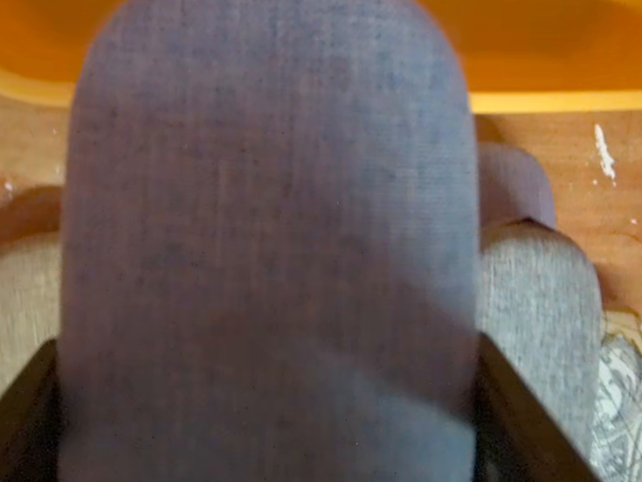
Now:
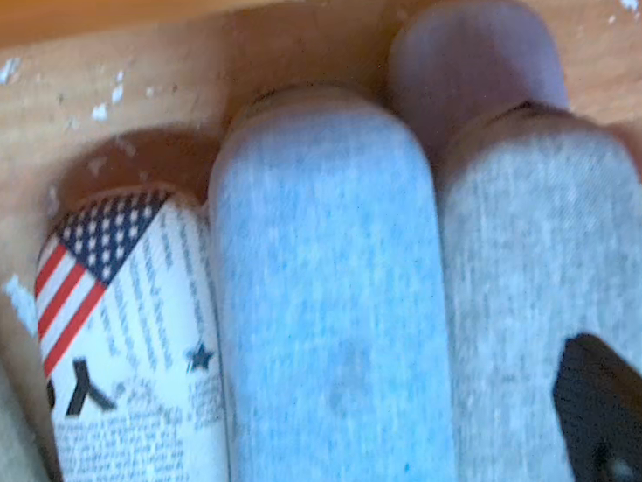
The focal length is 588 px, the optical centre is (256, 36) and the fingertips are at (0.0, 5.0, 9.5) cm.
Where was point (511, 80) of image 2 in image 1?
[517, 205]
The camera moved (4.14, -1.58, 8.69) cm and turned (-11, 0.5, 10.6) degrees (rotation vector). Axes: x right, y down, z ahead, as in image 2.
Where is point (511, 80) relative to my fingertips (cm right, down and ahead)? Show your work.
In image 1: (517, 205)
Lens distortion: small, but non-square pixels can throw off triangulation
Depth by eye ~ 19.8 cm
Right of the camera = (x - centre x) * depth / focal length = (511 - 256) * 19.8 / 588 = 8.6 cm
Down from the camera = (y - centre y) * depth / focal length = (80 - 36) * 19.8 / 588 = 1.5 cm
Offset = (right, down, depth) - fingertips = (8.6, 1.5, 19.8) - (0.0, 5.0, 9.5) = (8.6, -3.5, 10.3) cm
If I closed now, would that point be between the fingertips? no
